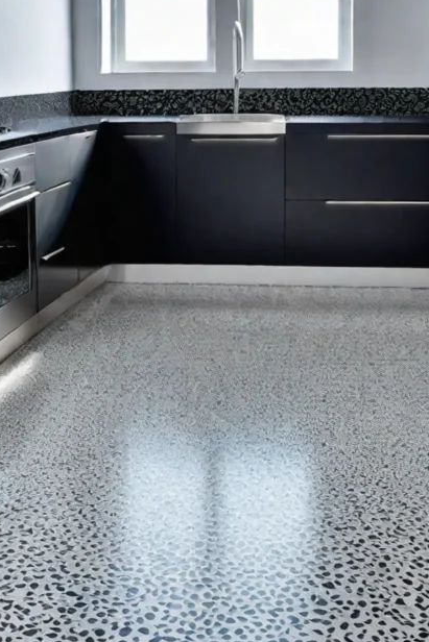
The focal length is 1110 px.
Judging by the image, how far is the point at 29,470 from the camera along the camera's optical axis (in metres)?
2.97

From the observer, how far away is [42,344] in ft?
14.5

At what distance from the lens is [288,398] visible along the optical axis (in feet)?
12.0

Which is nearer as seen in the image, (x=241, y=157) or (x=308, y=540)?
(x=308, y=540)

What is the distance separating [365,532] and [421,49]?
3974 millimetres

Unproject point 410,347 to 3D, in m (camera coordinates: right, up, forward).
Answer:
(0.77, -0.10, 4.42)

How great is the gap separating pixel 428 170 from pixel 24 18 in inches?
83.0

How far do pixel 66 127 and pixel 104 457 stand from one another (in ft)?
7.13

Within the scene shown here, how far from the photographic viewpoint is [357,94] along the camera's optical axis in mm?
6041

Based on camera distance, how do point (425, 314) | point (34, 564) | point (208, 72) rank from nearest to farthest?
point (34, 564) → point (425, 314) → point (208, 72)

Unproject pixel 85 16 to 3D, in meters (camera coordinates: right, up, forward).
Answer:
(-0.73, 1.72, 6.17)

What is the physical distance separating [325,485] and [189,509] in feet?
1.26

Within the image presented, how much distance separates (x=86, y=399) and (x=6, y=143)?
38.5 inches

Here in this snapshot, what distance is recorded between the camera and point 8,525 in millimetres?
2586

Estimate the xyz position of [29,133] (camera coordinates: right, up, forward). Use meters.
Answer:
(-0.71, 0.72, 4.25)

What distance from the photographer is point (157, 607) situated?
7.16ft

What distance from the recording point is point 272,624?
83.3 inches

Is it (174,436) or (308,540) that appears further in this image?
(174,436)

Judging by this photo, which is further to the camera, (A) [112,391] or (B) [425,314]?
(B) [425,314]

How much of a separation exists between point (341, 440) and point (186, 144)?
2678 millimetres

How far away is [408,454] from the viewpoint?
3104mm

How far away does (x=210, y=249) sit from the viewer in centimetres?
565

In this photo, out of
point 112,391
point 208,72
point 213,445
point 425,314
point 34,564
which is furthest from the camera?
point 208,72
